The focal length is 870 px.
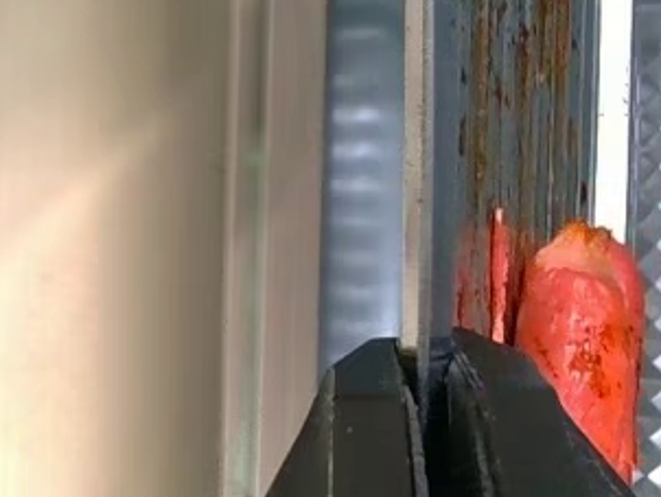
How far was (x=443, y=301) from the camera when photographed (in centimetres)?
9.4

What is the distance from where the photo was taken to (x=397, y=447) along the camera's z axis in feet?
0.236

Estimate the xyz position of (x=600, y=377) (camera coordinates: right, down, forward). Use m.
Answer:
(0.042, 0.020, 0.133)

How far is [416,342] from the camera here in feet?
0.290

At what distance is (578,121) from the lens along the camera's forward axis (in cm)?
20.3

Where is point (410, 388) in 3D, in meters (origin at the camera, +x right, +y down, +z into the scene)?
(0.008, 0.014, 0.085)

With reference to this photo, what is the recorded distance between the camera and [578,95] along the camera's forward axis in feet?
0.668

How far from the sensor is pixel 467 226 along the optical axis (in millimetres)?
111

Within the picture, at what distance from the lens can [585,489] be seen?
68 millimetres

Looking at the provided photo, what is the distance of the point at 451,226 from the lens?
0.101 metres

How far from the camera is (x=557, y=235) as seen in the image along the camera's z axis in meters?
0.161

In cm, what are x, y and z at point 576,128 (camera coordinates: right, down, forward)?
(5.8, -2.8, 20.3)
